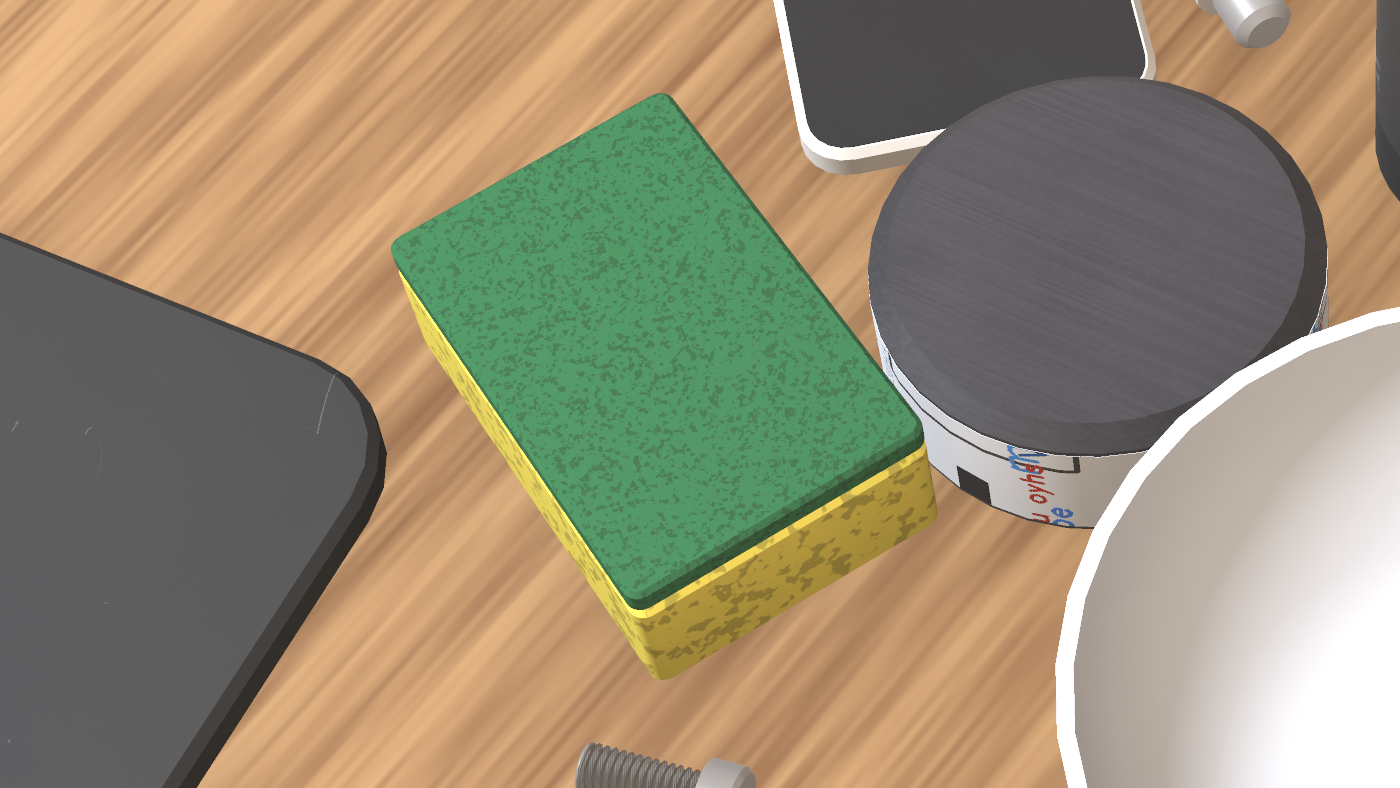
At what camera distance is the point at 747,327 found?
672 millimetres

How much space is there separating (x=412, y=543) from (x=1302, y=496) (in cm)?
17.1

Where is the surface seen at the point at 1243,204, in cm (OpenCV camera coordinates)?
(10.0, -3.5, 66.9)

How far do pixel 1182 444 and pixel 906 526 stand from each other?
2.79 inches

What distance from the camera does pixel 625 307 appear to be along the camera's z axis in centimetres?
67.8

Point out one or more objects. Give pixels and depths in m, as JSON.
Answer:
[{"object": "sponge", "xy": [667, 384], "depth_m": 0.668}]

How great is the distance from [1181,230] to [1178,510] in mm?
63

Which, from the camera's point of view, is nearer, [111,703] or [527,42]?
[111,703]

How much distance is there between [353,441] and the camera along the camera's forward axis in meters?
0.70

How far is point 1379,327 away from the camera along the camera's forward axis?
62.8cm

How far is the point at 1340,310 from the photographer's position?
0.69 meters

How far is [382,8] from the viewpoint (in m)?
0.77

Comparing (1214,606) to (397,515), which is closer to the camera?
(1214,606)

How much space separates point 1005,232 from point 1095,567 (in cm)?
8.7

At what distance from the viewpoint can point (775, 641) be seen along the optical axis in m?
0.67

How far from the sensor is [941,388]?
659 mm

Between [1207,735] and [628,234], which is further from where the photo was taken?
[628,234]

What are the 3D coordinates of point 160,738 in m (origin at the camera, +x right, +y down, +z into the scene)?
(-0.100, 0.064, 0.671)
